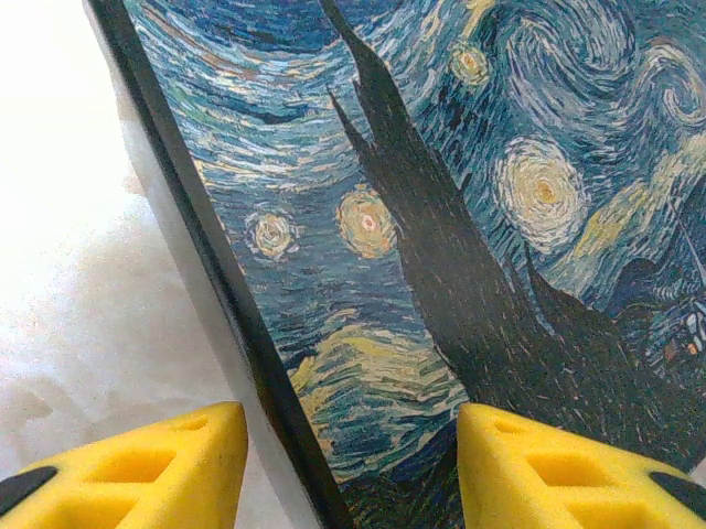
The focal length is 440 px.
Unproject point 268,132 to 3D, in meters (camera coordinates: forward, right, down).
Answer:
(0.091, -0.016, -0.028)

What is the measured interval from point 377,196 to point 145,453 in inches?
2.68

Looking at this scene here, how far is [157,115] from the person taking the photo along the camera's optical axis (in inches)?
3.37

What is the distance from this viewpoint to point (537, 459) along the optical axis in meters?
0.071

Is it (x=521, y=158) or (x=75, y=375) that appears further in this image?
(x=75, y=375)

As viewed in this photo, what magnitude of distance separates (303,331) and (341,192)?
1.23 inches

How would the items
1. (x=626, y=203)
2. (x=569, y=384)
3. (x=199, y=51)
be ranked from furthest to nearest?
(x=626, y=203), (x=569, y=384), (x=199, y=51)

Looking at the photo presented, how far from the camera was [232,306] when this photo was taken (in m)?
0.087

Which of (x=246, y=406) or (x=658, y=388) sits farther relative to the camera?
(x=246, y=406)

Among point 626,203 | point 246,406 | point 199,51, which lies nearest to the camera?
point 199,51

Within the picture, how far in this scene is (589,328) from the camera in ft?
0.390

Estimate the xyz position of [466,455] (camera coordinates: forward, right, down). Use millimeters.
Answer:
(85, 24, 37)

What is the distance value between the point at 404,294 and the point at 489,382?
31mm

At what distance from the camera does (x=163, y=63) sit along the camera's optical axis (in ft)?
0.280

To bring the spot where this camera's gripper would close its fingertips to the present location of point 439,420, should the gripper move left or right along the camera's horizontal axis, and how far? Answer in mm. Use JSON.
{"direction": "right", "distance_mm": 20}

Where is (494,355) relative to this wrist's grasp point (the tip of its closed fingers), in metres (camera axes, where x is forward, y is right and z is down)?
(0.011, 0.035, -0.013)

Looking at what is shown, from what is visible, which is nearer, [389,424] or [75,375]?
[389,424]

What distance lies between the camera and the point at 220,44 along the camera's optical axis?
0.296 feet

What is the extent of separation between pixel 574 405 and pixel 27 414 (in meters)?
0.162

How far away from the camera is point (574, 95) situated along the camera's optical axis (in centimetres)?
13.4

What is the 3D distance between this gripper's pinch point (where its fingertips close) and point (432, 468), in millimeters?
21

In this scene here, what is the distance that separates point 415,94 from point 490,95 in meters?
0.025

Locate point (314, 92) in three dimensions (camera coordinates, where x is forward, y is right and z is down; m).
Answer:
(0.097, -0.007, -0.039)

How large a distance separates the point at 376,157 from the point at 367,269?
0.088 feet

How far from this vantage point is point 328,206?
0.306ft

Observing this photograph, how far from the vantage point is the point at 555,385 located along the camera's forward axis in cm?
11.1

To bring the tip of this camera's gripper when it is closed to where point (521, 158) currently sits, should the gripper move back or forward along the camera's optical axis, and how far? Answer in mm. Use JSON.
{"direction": "forward", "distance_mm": 26}
